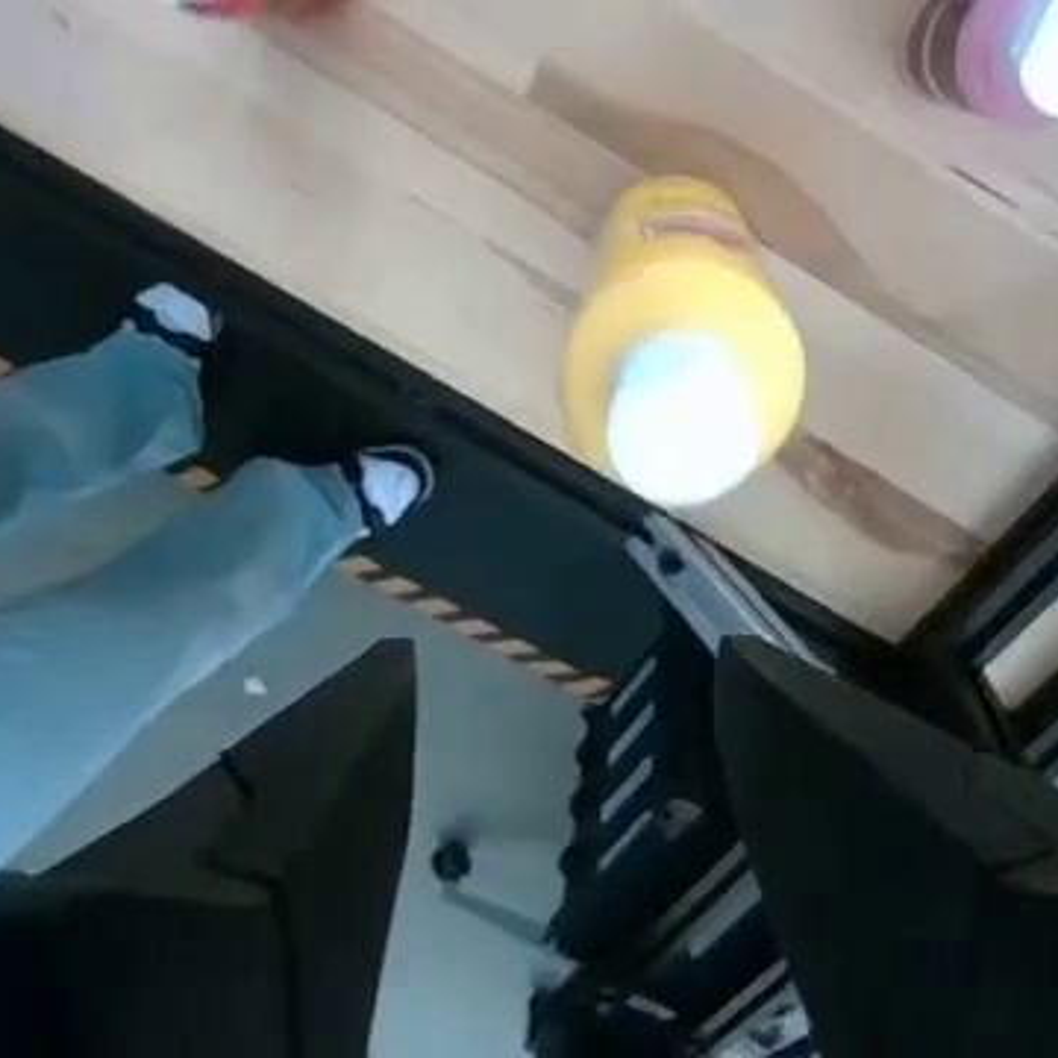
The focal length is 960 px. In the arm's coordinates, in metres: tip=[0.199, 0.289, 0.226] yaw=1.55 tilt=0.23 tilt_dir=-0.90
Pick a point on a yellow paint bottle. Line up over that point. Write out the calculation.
Yellow paint bottle: pixel (680, 351)
Spot straight below the gripper: (630, 435)
Error right in the image ~ 0.008 m
Error up in the image ~ 0.013 m
Image right, in the arm's axes = (cos(yaw), sin(yaw)) = (cos(1.55), sin(1.55)) = (0.021, 1.000)
Image up, in the arm's axes = (-sin(yaw), cos(yaw)) = (-1.000, 0.021)
Move = error right * image right + error up * image up = 0.008 * (0.021, 1.000) + 0.013 * (-1.000, 0.021) = (-0.013, 0.008) m
New position = tip + move = (0.199, 0.289) + (-0.013, 0.008) = (0.186, 0.297) m
Distance to move = sqrt((-0.013)**2 + 0.008**2) = 0.015 m
Lined up to begin with (within 0.02 m)? 0.015 < 0.02, so yes
